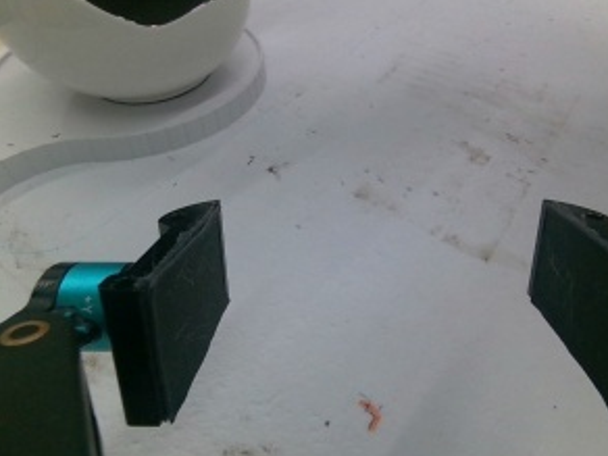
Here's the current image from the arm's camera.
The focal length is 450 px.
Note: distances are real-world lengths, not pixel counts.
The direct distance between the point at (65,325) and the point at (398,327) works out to 139 millimetres.
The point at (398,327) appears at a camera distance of 183 millimetres.
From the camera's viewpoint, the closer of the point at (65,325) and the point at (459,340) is the point at (65,325).
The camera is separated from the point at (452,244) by 210 millimetres.
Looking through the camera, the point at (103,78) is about 233 millimetres away.
